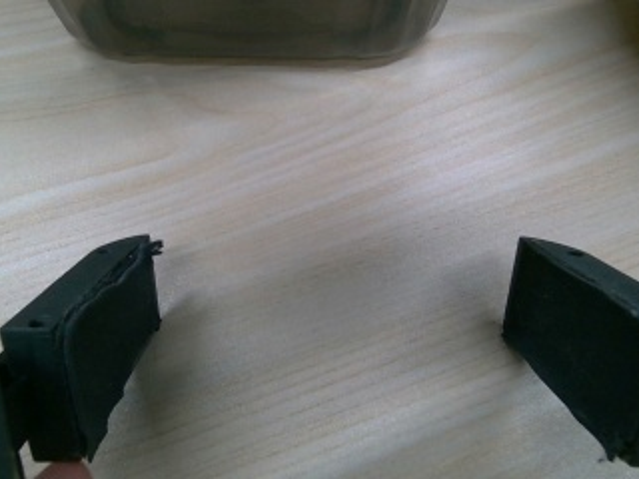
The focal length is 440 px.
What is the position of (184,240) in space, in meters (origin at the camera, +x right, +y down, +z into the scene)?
(-0.035, 0.000, 0.112)

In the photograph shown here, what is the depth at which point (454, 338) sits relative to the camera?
0.340ft

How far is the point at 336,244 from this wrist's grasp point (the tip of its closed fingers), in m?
0.006

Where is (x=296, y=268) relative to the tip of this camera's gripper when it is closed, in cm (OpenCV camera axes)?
(-0.9, 0.0, -0.4)

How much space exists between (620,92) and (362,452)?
13.7 cm

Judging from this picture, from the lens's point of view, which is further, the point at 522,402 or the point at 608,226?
the point at 608,226

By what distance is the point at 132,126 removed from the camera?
0.421 ft

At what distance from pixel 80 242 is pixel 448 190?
0.100 meters

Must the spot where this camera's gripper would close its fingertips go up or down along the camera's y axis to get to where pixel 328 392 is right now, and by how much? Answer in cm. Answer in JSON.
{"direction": "down", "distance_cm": 2.6}

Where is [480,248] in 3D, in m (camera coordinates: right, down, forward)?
(0.041, 0.002, 0.115)

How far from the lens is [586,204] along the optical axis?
0.405 feet

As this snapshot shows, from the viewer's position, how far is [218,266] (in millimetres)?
109

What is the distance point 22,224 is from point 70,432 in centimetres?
7.5

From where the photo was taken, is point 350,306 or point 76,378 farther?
point 350,306

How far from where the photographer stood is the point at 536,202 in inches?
4.83

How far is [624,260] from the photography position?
11.6 cm

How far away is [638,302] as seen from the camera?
66 mm

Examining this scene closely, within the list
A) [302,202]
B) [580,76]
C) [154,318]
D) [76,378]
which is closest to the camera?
[76,378]

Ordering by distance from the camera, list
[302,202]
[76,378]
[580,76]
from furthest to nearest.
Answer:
[580,76], [302,202], [76,378]

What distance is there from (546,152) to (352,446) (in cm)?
10.0

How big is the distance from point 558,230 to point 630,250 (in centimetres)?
1.8

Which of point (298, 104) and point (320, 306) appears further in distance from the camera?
point (298, 104)

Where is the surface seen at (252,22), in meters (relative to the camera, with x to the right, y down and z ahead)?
(-0.020, -0.065, 0.128)

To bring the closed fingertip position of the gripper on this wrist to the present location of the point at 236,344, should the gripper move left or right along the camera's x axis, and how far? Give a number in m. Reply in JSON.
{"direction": "left", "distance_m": 0.022}

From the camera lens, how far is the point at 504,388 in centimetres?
9.9

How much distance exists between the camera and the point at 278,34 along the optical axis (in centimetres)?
13.2

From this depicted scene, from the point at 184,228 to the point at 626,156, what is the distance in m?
0.129
